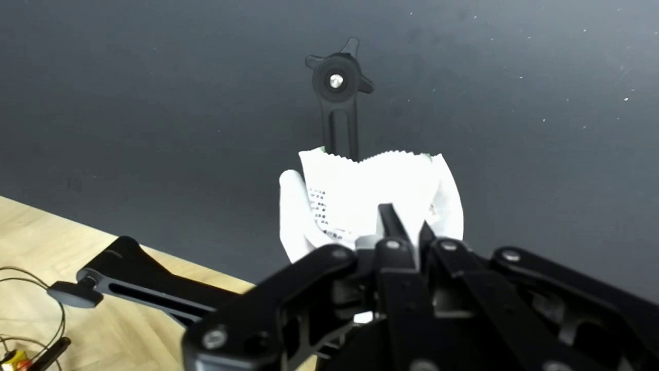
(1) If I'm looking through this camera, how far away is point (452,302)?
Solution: 10.8 cm
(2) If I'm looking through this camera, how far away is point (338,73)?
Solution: 19.5 cm
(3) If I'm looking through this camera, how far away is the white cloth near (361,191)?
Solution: 18.0 cm
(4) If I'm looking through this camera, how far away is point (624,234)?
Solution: 46.5 cm
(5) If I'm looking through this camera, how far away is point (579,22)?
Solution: 38.6 cm
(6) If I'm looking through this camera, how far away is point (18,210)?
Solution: 141.3 cm
